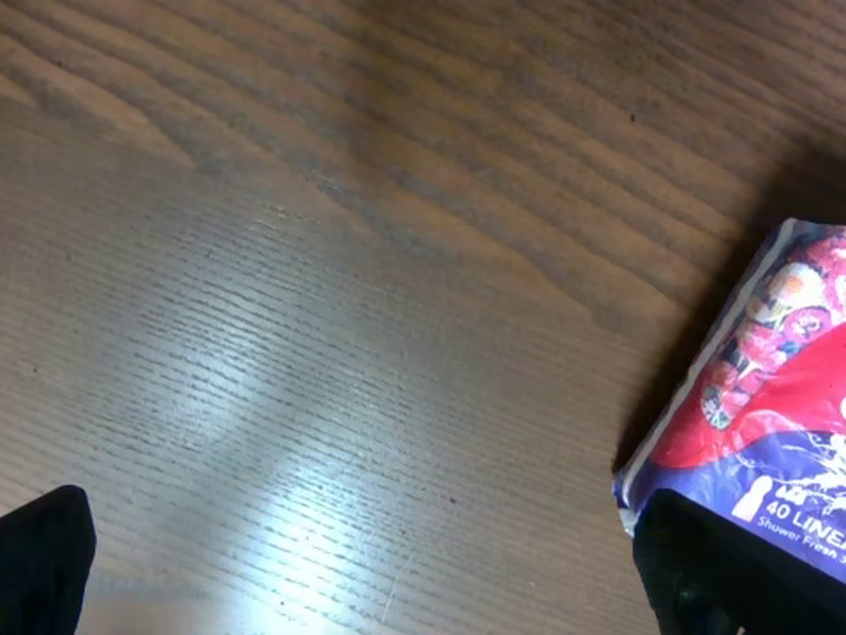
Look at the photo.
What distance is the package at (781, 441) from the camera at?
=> approximately 17.7 centimeters
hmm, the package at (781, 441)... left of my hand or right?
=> right
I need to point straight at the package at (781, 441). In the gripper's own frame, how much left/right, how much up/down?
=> right by 13.2 centimeters, down by 4.0 centimeters
